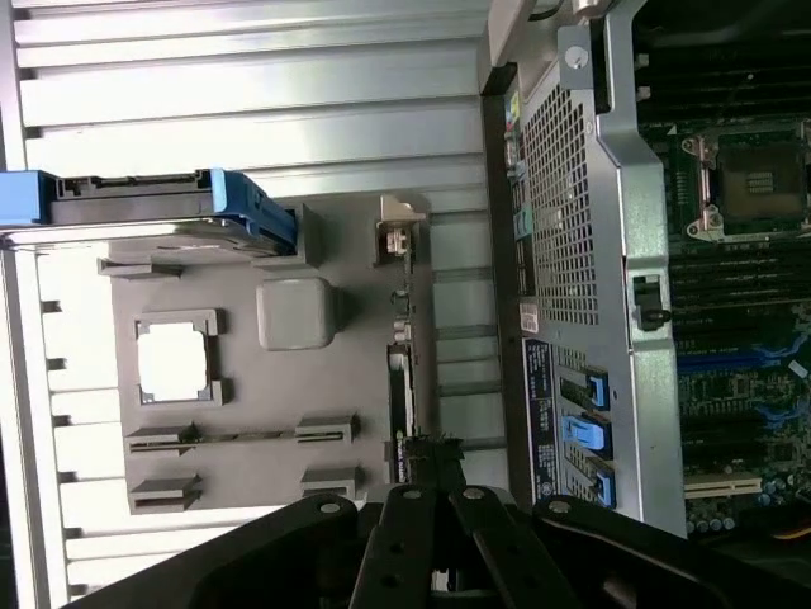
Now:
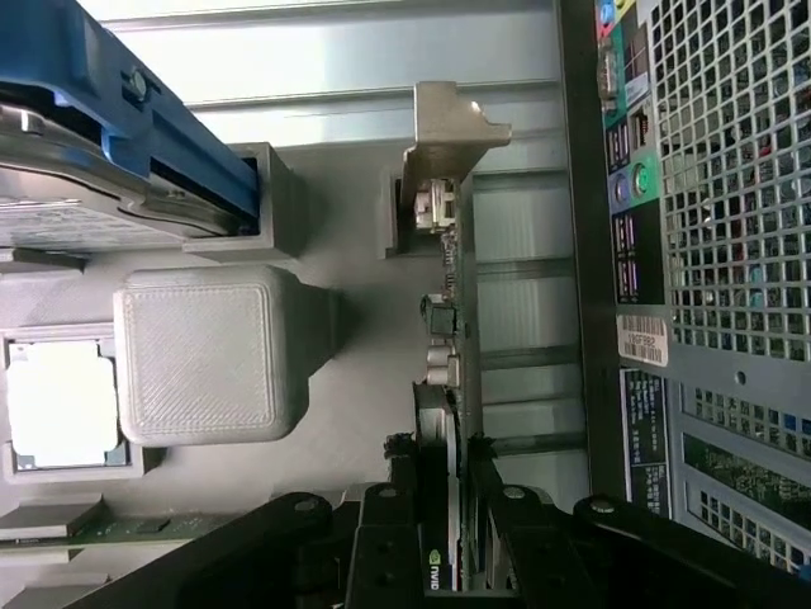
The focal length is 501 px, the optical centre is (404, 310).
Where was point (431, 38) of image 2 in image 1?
[402, 125]
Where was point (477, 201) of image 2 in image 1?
[433, 230]
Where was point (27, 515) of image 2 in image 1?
[149, 431]
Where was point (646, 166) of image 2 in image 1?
[526, 214]
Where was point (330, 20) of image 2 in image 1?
[337, 114]
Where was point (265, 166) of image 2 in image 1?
[300, 214]
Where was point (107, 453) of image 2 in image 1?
[199, 392]
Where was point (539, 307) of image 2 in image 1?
[473, 299]
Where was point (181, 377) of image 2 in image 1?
[285, 322]
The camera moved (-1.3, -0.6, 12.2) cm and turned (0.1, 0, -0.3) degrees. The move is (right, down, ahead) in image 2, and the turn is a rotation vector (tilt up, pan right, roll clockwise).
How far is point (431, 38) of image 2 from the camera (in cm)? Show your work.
Match in image 1: (402, 125)
Lens distortion: small
Without the rotation = (402, 125) rotated by (-0.1, 0, 0.3) degrees = (403, 126)
Parallax in y = 126 − 38 = 88 px
Pixels from centre = 126 − 310 = -184 px
Depth = (focal length × move down − pixels from centre × move ahead) ÷ parallax = (501 × (-0.6) − (-184) × 12.2) ÷ 88 = (-300.6 − (-2244.8)) ÷ 88 = 1944.2 ÷ 88 = 22.1 cm
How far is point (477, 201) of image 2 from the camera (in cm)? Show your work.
Match in image 1: (433, 230)
Lens distortion: small
Without the rotation = (433, 230) rotated by (-0.1, 0, 0.3) degrees = (433, 231)
Parallax in x = 433 − 477 = -44 px
Pixels from centre = 433 − 404 = 29 px
Depth = (focal length × move right − pixels from centre × move ahead) ÷ parallax = (501 × (-1.3) − 29 × 12.2) ÷ (-44) = (-651.3 − 353.8) ÷ (-44) = -1005.1 ÷ (-44) = 22.8 cm
